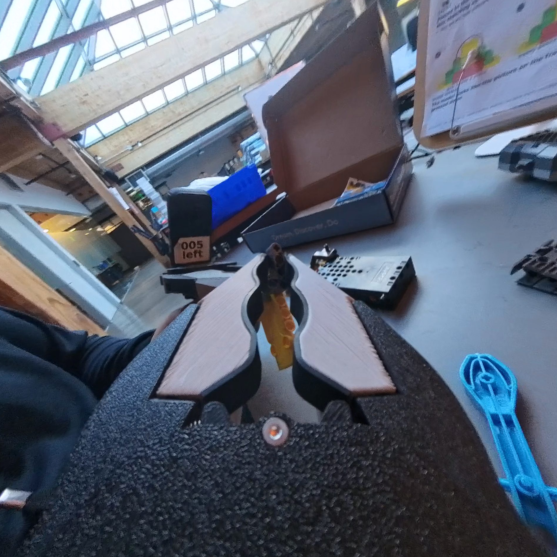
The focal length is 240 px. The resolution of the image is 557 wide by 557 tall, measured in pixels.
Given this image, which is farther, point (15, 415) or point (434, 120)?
point (434, 120)

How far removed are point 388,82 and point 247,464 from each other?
0.596m

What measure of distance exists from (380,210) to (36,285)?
3.355ft

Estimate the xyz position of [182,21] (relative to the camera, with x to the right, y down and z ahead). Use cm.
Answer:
(-190.6, -506.8, 473.9)

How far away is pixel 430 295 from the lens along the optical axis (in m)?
0.226

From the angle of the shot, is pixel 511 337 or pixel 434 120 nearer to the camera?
pixel 511 337

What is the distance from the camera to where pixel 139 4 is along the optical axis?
3882mm

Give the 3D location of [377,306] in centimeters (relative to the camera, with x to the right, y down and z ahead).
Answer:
(10.3, 3.0, 24.7)

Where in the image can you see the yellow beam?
[279,329]

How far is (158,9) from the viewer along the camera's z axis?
433.1 cm

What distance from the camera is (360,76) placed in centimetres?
50.6

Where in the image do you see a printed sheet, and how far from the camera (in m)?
(490, 64), 0.297 m

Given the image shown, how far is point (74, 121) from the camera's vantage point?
3889 mm

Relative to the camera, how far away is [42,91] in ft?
12.890

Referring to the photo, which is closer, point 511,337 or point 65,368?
point 511,337

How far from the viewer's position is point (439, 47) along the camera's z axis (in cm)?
33.8

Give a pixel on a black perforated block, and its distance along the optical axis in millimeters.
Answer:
[368,272], 261 millimeters

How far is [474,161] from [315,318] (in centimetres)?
48.7

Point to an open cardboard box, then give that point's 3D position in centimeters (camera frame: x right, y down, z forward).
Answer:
(331, 180), at (13.2, -24.3, 59.7)

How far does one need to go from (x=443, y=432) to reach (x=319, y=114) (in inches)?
27.27

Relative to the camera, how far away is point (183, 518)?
0.040 metres
